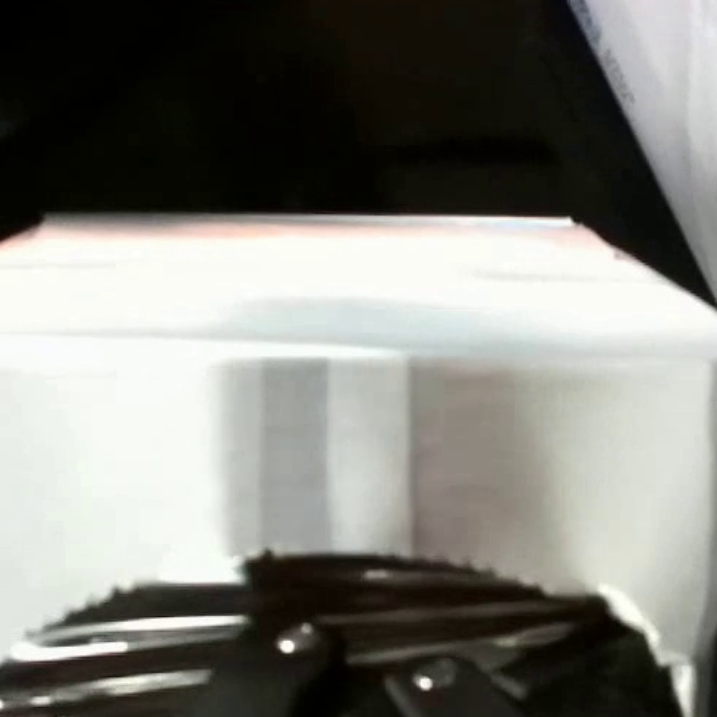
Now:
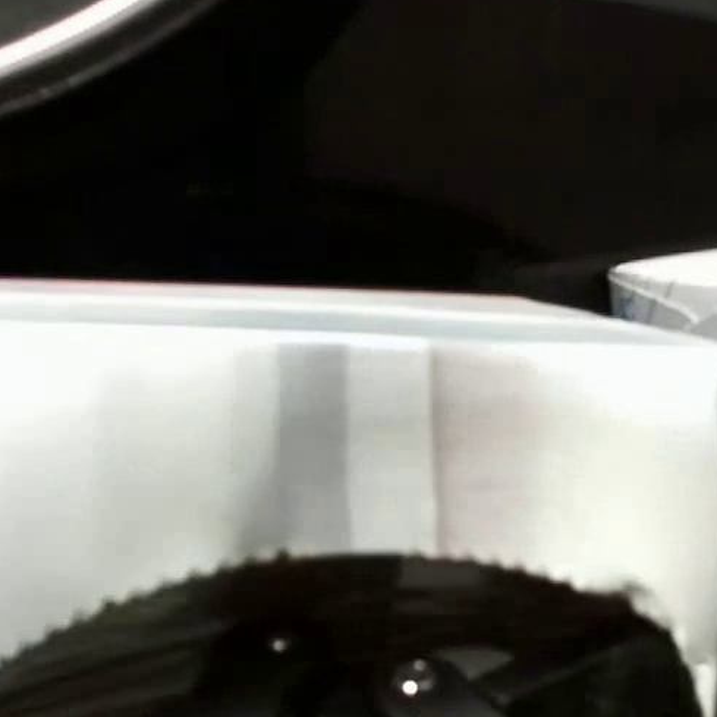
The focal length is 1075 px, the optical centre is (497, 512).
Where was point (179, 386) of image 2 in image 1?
moved
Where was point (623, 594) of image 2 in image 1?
moved
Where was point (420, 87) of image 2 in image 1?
out of view
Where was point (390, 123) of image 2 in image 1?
out of view
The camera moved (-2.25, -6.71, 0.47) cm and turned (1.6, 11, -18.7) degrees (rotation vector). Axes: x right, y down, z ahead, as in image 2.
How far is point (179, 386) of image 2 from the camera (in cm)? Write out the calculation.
In image 1: it moved, so can't triangulate
Estimated depth ≈ 11.3 cm
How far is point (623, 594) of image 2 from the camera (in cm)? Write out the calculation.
In image 1: it moved, so can't triangulate
Estimated depth ≈ 13.7 cm
